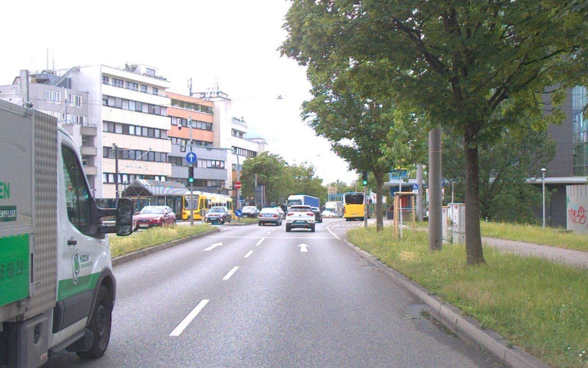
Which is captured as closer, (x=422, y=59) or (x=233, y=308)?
(x=233, y=308)

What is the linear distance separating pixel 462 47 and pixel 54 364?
32.5 ft

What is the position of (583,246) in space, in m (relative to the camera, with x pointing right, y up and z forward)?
(8.46, -1.75, 19.87)

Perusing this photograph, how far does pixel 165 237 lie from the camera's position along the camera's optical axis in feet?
82.8

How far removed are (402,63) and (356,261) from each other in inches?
231

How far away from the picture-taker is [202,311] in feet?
32.5

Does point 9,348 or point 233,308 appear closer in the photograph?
point 9,348

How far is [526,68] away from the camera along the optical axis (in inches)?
527

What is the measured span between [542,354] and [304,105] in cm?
2465

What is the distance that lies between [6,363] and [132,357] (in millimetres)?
2578

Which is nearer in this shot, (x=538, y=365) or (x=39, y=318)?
(x=39, y=318)

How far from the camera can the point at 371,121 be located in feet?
98.8

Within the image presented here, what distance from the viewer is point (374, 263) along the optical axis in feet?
58.1

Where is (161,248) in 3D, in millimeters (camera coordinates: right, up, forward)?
(-4363, -2018, 22654)

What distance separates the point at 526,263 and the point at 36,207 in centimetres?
1067

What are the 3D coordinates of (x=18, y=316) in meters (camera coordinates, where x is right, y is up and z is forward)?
(-1.83, -0.84, 4.58)

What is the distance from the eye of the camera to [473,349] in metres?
7.28

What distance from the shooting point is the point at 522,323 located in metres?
7.47

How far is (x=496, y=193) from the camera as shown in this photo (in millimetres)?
49280

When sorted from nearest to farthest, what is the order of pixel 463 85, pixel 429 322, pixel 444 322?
pixel 429 322, pixel 444 322, pixel 463 85

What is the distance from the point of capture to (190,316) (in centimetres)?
918

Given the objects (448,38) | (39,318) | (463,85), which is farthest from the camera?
(448,38)

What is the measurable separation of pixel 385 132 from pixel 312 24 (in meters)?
17.7
